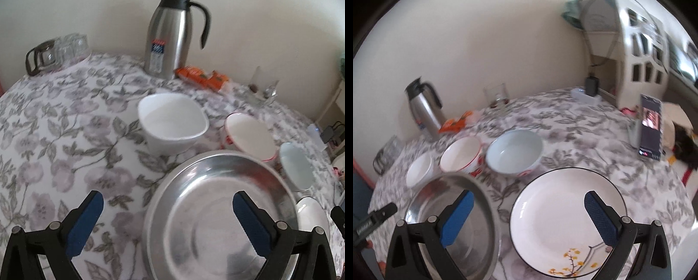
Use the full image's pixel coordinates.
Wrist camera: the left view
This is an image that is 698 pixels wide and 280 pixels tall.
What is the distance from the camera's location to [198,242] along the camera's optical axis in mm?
163

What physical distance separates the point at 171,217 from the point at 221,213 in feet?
0.229

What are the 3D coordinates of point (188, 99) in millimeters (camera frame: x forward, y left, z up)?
(284, -29, 75)

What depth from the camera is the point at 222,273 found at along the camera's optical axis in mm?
131

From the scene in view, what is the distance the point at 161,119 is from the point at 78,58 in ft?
1.368

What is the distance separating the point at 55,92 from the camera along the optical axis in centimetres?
33.2

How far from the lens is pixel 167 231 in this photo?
164 mm

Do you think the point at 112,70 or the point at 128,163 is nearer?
the point at 128,163

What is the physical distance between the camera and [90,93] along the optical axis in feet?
1.127

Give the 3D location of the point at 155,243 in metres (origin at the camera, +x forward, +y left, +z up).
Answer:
(0.143, 0.018, -0.112)

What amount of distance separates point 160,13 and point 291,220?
0.516 m

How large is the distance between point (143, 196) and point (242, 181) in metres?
0.153

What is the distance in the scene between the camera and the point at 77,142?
0.253 meters

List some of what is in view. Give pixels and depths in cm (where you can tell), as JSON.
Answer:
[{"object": "steel thermos jug", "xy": [175, 35], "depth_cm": 34.5}, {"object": "red-rimmed bowl", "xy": [249, 135], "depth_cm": 30.6}, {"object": "white bowl", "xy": [173, 123], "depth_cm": 32.1}, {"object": "pale blue bowl", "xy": [295, 166], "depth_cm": 27.6}, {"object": "glass mug", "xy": [262, 86]}, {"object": "big steel plate", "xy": [219, 227], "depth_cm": 17.9}]

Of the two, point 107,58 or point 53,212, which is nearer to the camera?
point 53,212

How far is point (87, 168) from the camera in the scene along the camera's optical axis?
22.6cm

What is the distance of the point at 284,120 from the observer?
1.432 feet

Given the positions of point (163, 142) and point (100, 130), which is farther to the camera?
point (100, 130)
